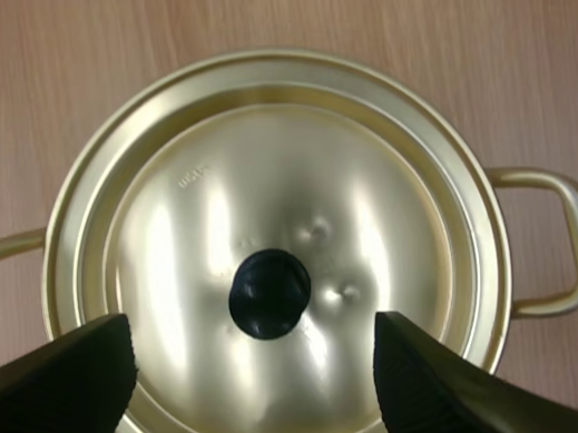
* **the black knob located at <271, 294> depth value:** 6.2in
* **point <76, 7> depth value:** 9.4in
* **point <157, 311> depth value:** 6.6in
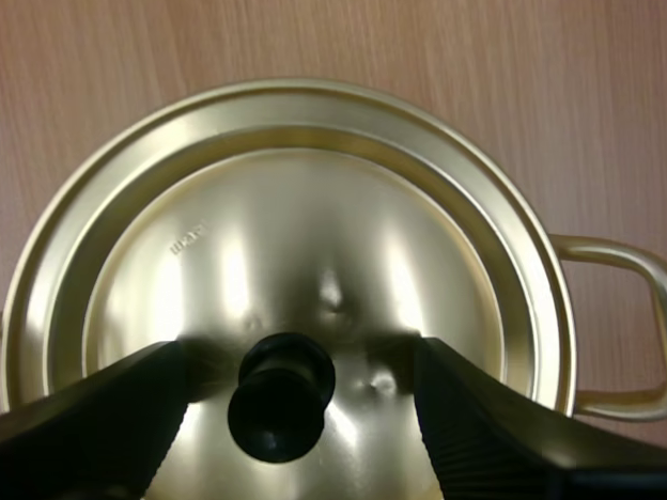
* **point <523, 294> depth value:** 5.1in
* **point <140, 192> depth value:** 5.2in
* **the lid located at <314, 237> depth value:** 5.2in
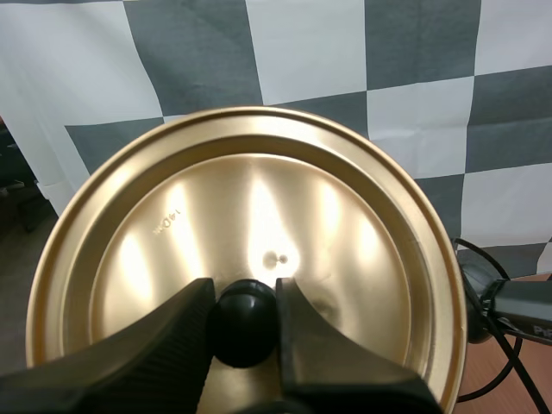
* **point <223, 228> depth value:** 6.0in
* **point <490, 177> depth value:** 21.8in
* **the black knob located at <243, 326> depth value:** 4.6in
